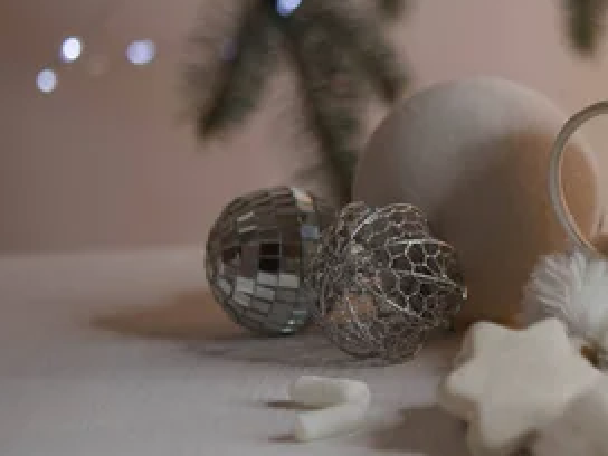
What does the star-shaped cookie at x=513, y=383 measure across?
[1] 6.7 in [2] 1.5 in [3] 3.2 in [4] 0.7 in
2

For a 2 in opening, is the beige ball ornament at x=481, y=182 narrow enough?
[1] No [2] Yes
1

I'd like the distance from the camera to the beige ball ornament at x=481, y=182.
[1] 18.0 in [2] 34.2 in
2

